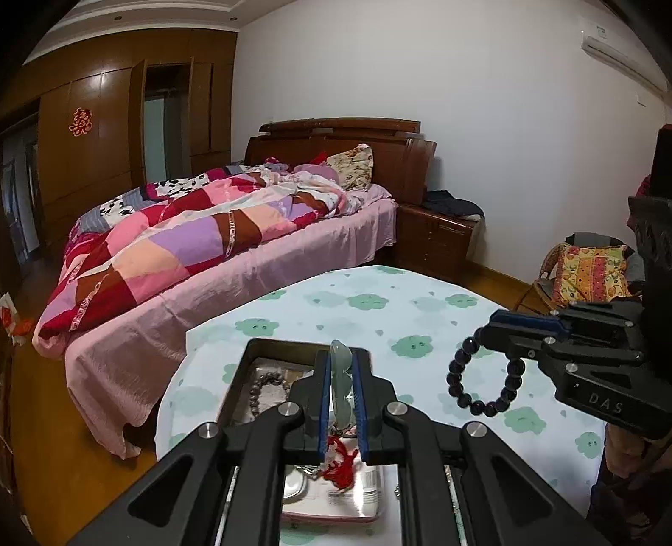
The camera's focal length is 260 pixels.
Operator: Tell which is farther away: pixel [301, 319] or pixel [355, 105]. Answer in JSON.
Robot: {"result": "pixel [355, 105]"}
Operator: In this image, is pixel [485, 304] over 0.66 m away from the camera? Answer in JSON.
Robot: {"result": false}
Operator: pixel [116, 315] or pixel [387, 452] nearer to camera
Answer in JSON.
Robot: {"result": "pixel [387, 452]"}
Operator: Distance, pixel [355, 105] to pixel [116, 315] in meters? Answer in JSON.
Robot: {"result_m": 2.23}
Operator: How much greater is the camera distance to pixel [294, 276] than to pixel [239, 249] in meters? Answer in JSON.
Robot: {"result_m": 0.14}
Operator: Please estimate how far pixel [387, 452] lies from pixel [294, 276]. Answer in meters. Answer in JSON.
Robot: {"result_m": 1.02}
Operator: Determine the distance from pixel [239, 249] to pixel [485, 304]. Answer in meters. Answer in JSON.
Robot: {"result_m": 0.82}
